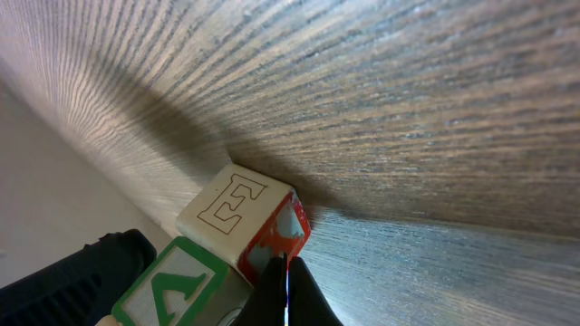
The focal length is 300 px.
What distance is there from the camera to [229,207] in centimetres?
9.3

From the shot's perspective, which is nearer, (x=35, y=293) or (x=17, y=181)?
(x=35, y=293)

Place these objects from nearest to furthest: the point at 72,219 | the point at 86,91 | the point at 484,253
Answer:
the point at 484,253, the point at 86,91, the point at 72,219

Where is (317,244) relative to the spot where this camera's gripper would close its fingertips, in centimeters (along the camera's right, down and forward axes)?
(1.3, -0.1, 2.6)

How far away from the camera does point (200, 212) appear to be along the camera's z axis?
95 mm

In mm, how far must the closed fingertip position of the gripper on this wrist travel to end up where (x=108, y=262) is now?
62

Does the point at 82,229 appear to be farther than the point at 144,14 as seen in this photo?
Yes

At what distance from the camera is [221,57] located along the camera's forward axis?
2.71 inches

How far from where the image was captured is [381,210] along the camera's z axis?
7.5cm

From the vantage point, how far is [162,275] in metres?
0.088

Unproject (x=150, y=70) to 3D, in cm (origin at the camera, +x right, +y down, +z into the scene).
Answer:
(-4.5, -3.0, 9.6)

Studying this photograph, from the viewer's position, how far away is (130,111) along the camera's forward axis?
0.145 metres

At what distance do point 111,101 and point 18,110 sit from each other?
1.660 feet

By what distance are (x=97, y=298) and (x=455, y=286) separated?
0.114 meters

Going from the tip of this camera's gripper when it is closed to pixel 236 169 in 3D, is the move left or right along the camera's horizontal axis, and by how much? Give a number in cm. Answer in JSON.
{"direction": "left", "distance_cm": 1.8}

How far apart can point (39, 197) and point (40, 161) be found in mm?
65

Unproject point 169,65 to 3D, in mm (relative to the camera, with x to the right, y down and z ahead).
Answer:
(-35, -29, 86)

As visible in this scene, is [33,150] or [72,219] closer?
[33,150]

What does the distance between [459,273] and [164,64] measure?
0.329 ft

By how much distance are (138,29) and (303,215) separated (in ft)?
0.248

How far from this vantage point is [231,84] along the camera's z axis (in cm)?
7.4

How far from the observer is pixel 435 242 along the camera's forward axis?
0.071m

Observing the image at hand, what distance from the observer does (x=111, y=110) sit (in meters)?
0.162

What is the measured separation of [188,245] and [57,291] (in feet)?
0.168

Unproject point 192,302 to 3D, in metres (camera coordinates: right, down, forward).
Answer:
(-0.026, 0.038, 0.079)

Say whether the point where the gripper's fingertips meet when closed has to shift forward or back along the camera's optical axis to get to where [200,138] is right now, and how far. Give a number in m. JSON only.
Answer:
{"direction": "forward", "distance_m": 0.019}

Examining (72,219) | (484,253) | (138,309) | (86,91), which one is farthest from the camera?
(72,219)
